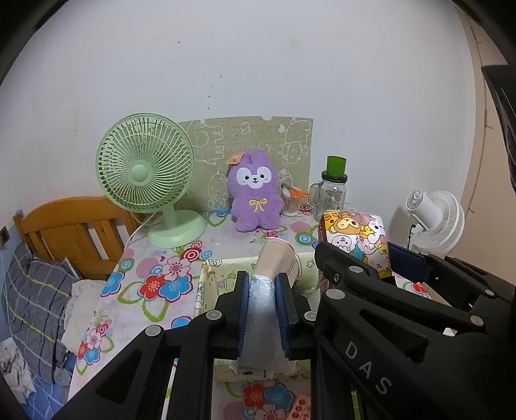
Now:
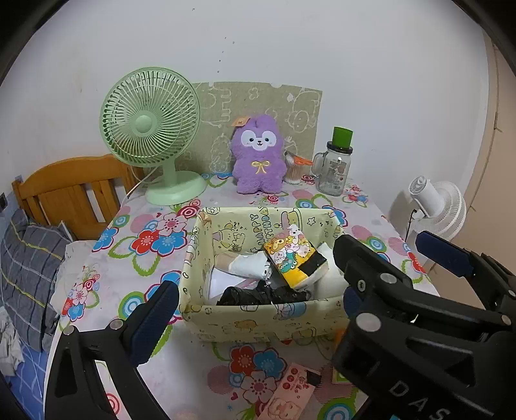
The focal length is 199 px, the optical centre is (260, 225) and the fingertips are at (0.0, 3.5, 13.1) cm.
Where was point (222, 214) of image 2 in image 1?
[224, 265]
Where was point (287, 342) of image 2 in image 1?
[294, 377]
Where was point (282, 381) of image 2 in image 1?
[291, 411]
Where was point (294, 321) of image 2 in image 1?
[300, 360]
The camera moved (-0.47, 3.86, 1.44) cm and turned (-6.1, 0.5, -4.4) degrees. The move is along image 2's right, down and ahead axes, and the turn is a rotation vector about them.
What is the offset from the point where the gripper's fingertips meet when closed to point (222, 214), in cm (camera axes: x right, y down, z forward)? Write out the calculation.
In image 1: (224, 265)
Lens distortion: small
Without the rotation = (224, 265) rotated by (6.1, -0.5, 4.4) degrees = (221, 241)
Shift in y = 241 - 214 = 27 px
Pixels from centre = 241 - 225 = 16 px
Depth = (focal length * move down - pixels from centre * move ahead) / shift = (199 * 3.86 - 16 * 1.44) / 27 = (768.14 - 23.04) / 27 = 745.1 / 27 = 27.6 cm
Right of the camera = (x - centre x) * depth / focal length = (222 - 260) * 27.6 / 199 = -5.3 cm
Down from the camera = (y - centre y) * depth / focal length = (214 - 225) * 27.6 / 199 = -1.5 cm
Offset = (right, down, depth) - fingertips = (-5.3, -1.5, 27.6) - (0.0, 3.5, 13.1) = (-5.3, -5.0, 14.5) cm
Is that point where the fingertips would close? no
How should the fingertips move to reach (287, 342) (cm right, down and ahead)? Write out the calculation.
In image 1: (294, 377)
Lens distortion: too large to triangulate
Depth by eye ≈ 22.0 cm
Right of the camera ≈ 3.5 cm
Down from the camera ≈ 14.9 cm
Offset = (right, down, depth) - fingertips = (3.5, 14.9, 22.0) - (0.0, 3.5, 13.1) = (3.5, 11.4, 8.9) cm
Is that point where the fingertips would close? no
